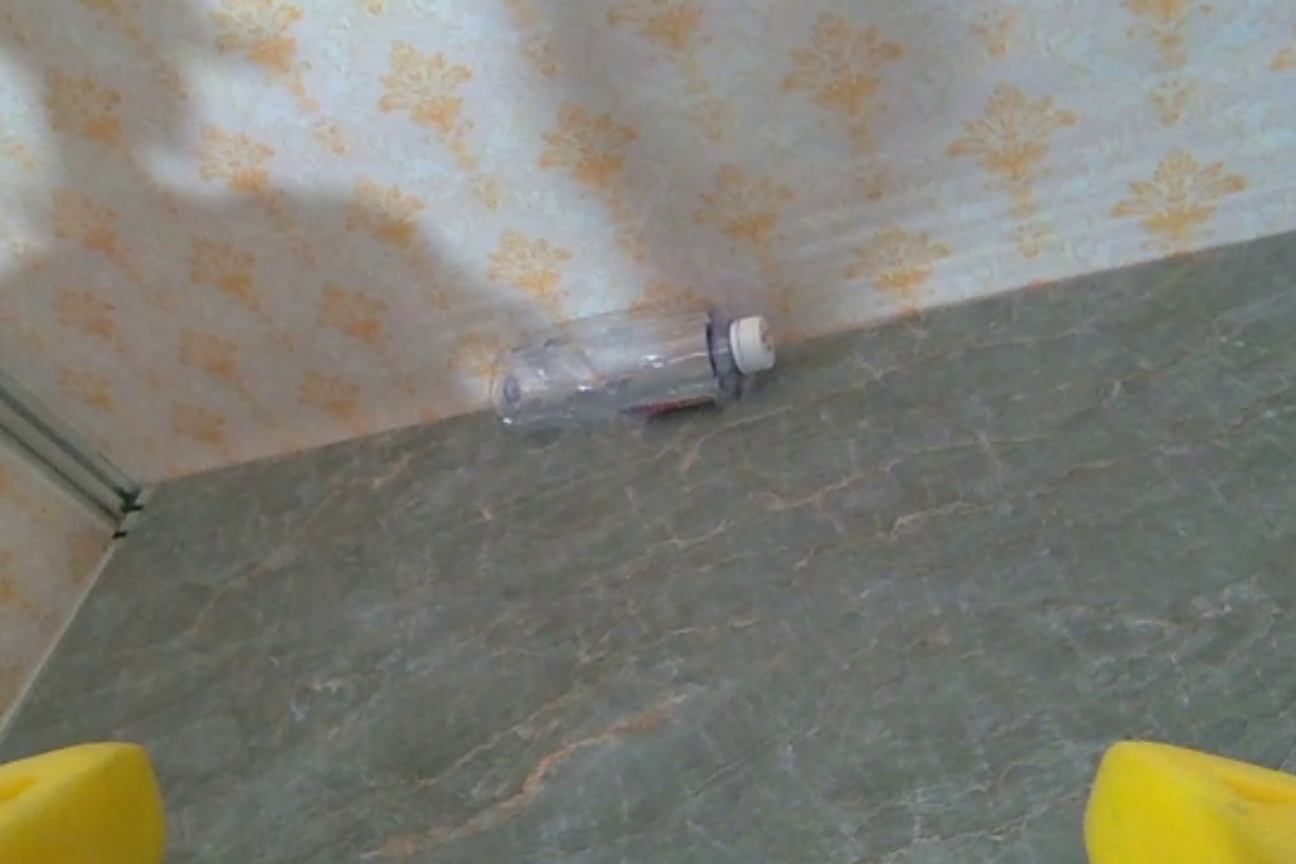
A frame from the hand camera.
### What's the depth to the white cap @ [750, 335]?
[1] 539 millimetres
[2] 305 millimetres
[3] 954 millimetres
1

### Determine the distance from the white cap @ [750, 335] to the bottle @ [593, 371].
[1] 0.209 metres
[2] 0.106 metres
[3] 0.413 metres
2

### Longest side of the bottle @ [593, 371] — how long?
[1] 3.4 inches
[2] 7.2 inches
2

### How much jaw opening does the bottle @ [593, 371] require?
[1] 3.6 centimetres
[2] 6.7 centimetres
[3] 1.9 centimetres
2

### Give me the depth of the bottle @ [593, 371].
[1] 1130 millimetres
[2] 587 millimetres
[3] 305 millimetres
2

